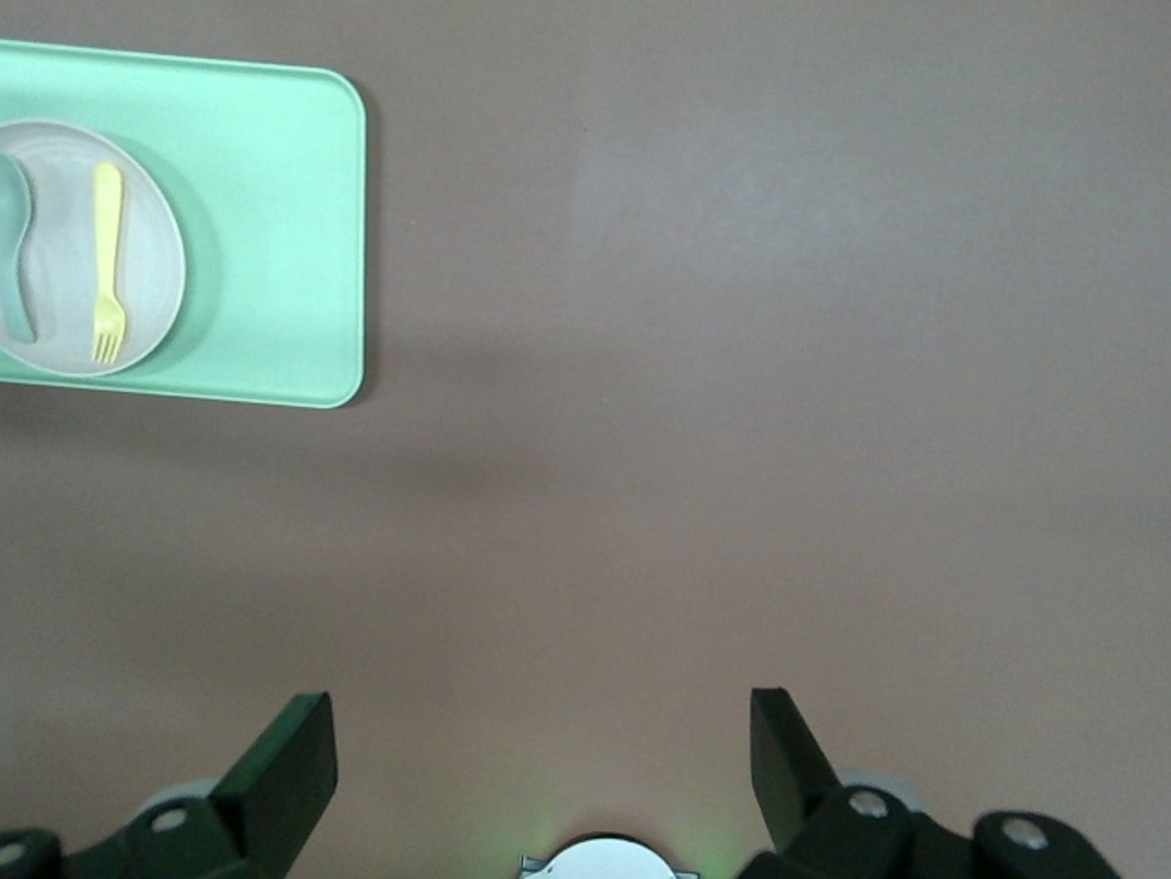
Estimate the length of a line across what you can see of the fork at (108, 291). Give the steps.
Real size ~ 16.2 cm
Opposite edges: (108, 162), (108, 363)
Size in pixels = 363 - 162 = 201 px
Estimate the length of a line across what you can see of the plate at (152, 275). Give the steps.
Real size ~ 19.6 cm
Opposite edges: (93, 132), (93, 376)
Size in pixels = 376 - 132 = 244 px
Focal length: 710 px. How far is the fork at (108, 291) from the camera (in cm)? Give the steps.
Depth = focal length * real size / size in pixels = 710 * 16.2 / 201 = 57.2 cm
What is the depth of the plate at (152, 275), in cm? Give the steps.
Depth = focal length * real size / size in pixels = 710 * 19.6 / 244 = 57.0 cm
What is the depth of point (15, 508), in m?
0.643
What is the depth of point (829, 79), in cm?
53.5
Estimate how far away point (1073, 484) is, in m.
0.608
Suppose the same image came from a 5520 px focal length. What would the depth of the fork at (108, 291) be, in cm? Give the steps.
Depth = focal length * real size / size in pixels = 5520 * 16.2 / 201 = 444.9 cm
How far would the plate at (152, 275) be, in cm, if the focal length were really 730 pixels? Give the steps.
Depth = focal length * real size / size in pixels = 730 * 19.6 / 244 = 58.6 cm
